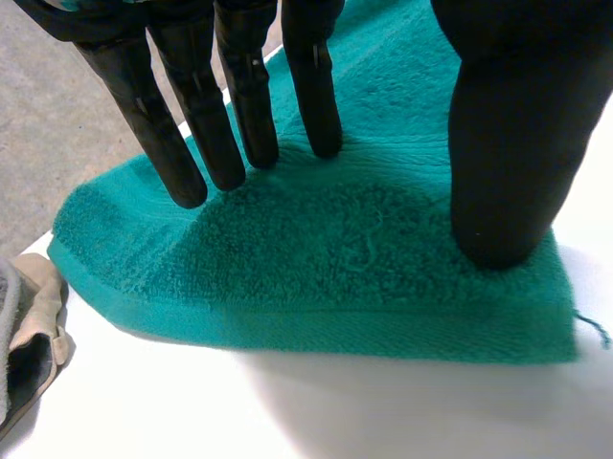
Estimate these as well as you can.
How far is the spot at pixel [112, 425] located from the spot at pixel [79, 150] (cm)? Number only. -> 55.9
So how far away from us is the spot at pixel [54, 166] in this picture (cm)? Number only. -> 56.6
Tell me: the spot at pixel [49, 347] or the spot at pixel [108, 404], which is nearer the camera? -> spot at pixel [108, 404]
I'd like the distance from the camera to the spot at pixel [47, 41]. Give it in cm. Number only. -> 53.7
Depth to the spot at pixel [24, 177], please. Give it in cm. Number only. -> 54.8
